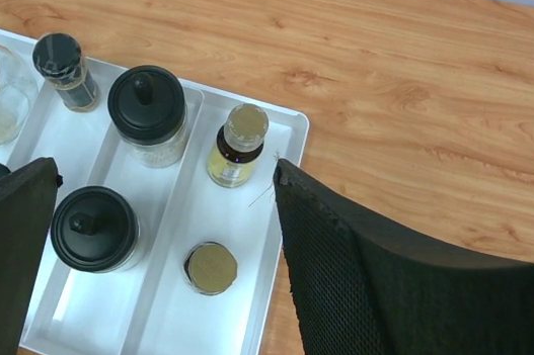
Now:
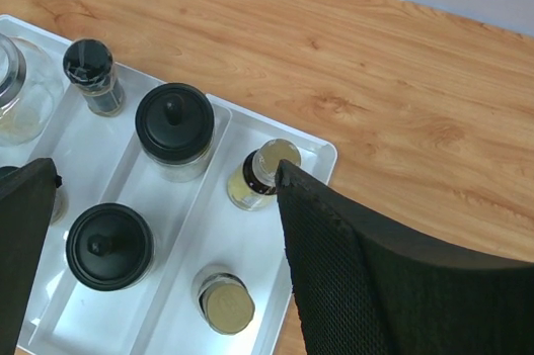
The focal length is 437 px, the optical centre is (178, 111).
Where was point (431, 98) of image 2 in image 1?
[394, 63]
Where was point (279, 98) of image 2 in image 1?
[249, 78]
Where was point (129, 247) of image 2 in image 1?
[112, 226]
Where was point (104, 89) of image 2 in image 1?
[76, 81]
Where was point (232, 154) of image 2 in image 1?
[209, 135]
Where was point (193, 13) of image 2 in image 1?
[158, 5]
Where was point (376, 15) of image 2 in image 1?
out of view
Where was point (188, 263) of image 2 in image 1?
[177, 245]
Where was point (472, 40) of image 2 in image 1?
[427, 6]
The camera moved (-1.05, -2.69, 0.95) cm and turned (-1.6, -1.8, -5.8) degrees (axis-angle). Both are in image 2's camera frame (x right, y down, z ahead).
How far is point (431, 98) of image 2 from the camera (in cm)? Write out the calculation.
In image 1: (394, 63)
Lens distortion: small
Without the rotation = (394, 63) rotated by (1.6, 1.8, 5.8) degrees = (416, 73)
Parallax in y = 73 - 98 = -25 px
Pixels from centre = 73 - 111 = -38 px
Depth = (focal length * move down - pixels from centre * move ahead) / parallax = (437 * (-2.69) - (-38) * 0.95) / (-25) = (-1175.53 - (-36.1)) / (-25) = -1139.43 / (-25) = 45.6 cm
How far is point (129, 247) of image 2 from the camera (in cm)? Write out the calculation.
In image 1: (112, 226)
Lens distortion: small
Without the rotation = (112, 226) rotated by (1.6, 1.8, 5.8) degrees = (116, 206)
Parallax in y = 206 - 247 = -41 px
Pixels from centre = 206 - 111 = 95 px
Depth = (focal length * move down - pixels from centre * move ahead) / parallax = (437 * (-2.69) - 95 * 0.95) / (-41) = (-1175.53 - 90.25) / (-41) = -1265.78 / (-41) = 30.9 cm
